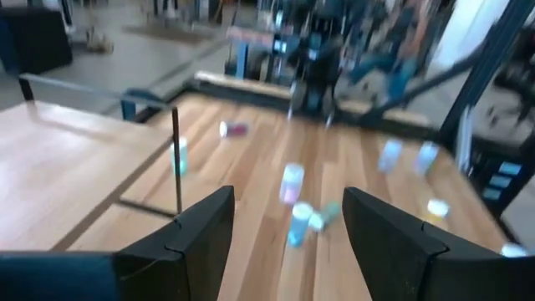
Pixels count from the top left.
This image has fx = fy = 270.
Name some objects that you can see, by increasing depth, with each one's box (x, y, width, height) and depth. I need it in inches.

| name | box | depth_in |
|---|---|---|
| wooden shelf | [0, 101, 171, 149] | 9.8 |
| light blue bottle | [288, 202, 25, 45] | 14.1 |
| yellow bottle | [423, 199, 27, 26] | 15.8 |
| green bottle | [308, 202, 33, 30] | 16.4 |
| pink bottle | [279, 163, 25, 42] | 16.9 |
| light blue bottle | [378, 139, 25, 34] | 22.1 |
| red can | [220, 121, 29, 17] | 24.1 |

